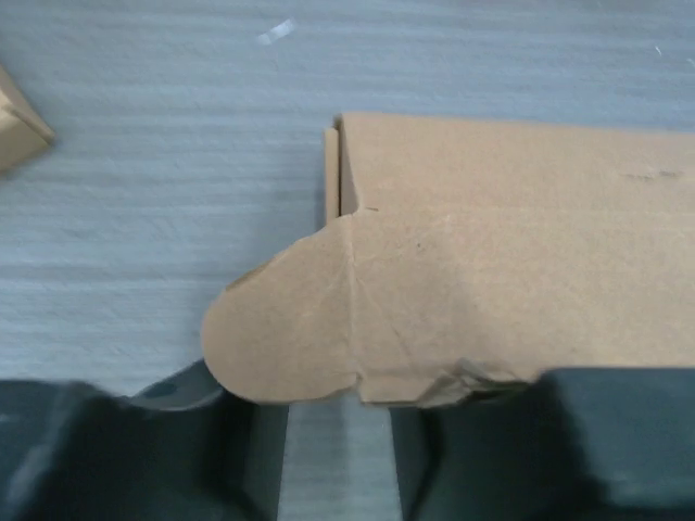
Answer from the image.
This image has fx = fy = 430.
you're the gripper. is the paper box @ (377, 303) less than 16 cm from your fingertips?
Yes.
